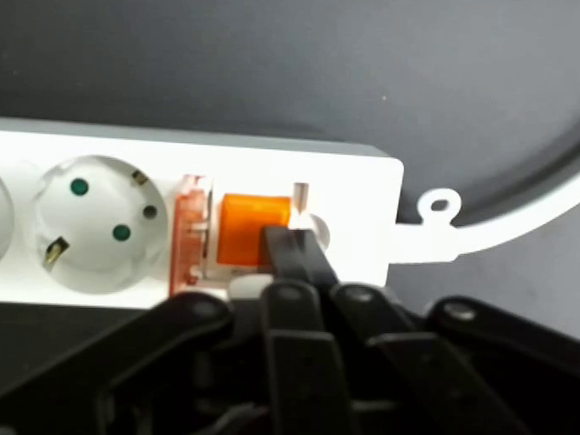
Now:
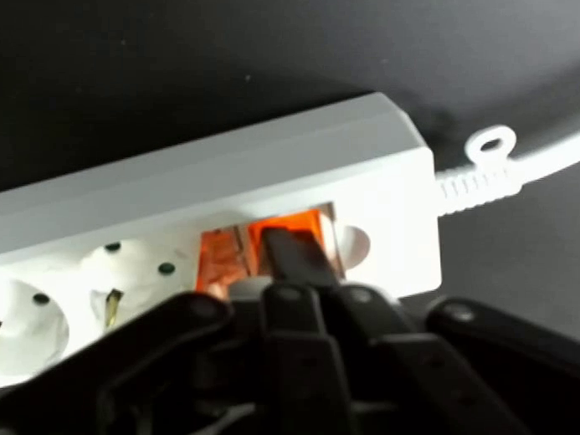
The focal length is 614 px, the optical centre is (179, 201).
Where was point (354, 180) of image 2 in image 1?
moved
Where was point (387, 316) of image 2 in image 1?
on the gripper
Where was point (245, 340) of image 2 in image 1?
on the gripper
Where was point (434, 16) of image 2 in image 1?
out of view
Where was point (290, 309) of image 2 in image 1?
on the gripper
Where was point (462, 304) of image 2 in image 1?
on the gripper
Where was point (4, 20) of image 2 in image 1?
out of view
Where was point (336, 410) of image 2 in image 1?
on the gripper
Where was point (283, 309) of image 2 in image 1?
on the gripper
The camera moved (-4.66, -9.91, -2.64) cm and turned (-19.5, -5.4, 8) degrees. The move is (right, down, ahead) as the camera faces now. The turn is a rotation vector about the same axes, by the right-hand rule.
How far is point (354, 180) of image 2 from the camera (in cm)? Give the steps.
In image 1: it moved, so can't triangulate
Depth by eye ≈ 16.4 cm
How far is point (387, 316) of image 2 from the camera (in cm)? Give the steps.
In image 1: it moves with the camera, so can't triangulate
Depth by eye ≈ 12.0 cm
